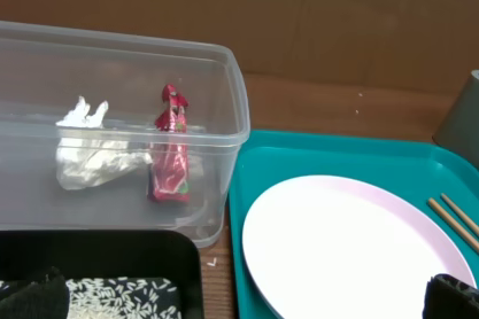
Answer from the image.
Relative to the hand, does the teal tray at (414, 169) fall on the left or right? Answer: right
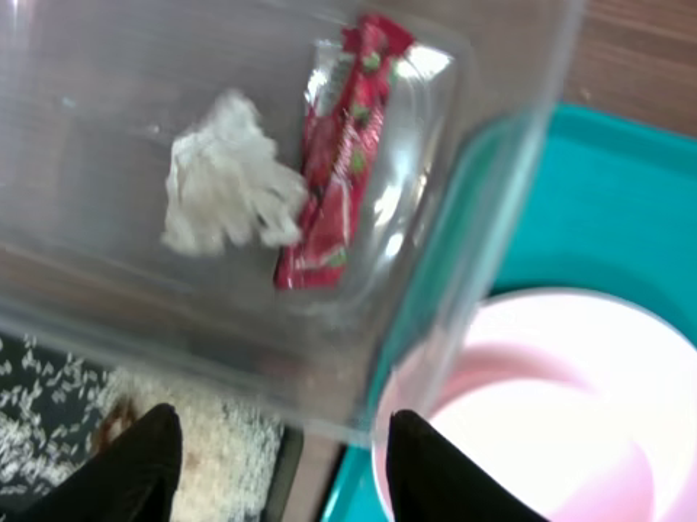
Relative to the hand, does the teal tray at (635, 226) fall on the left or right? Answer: right
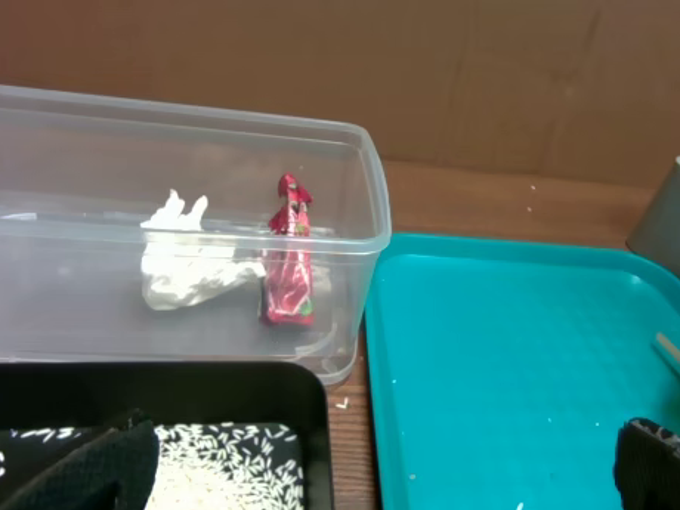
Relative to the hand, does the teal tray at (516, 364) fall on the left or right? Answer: right
